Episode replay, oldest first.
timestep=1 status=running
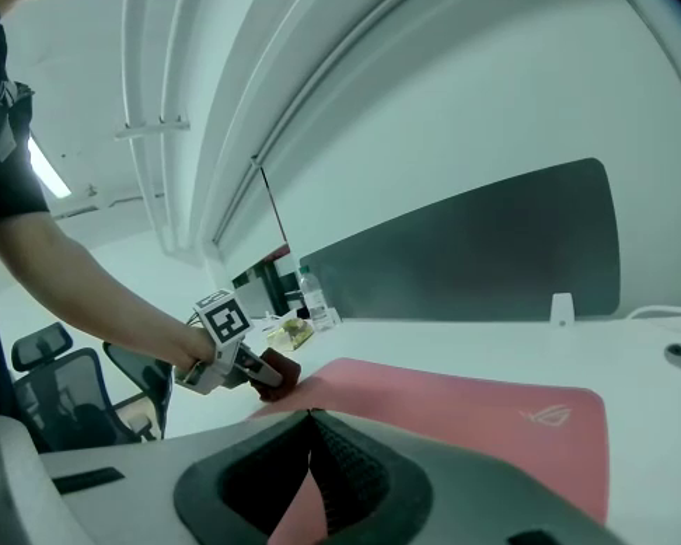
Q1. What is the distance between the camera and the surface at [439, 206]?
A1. 38.6 cm.

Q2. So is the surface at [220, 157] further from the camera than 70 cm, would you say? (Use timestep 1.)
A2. Yes.

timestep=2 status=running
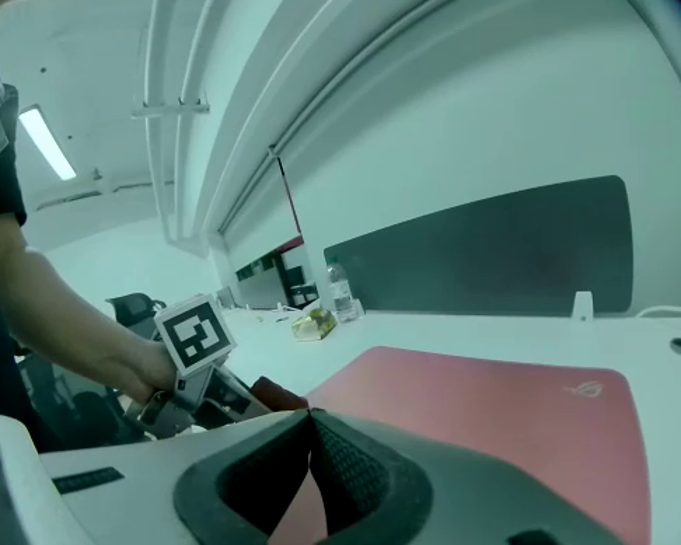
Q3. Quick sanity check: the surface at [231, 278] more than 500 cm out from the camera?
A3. No.

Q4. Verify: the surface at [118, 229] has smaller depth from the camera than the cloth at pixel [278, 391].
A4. No.

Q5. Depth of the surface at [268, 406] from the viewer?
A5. 21.5 cm.

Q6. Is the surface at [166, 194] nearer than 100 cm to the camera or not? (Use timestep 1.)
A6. No.

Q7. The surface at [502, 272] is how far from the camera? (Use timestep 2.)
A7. 39.5 cm.

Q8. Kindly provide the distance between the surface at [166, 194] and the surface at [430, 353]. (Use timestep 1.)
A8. 210.1 cm.

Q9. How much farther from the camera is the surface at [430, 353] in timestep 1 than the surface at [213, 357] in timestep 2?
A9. 18.0 cm.

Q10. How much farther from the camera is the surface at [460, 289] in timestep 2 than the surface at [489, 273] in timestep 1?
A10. 11.3 cm.

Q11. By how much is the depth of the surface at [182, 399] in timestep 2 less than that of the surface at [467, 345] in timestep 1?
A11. 18.9 cm.

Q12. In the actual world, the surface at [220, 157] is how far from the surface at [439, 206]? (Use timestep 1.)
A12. 140.9 cm.

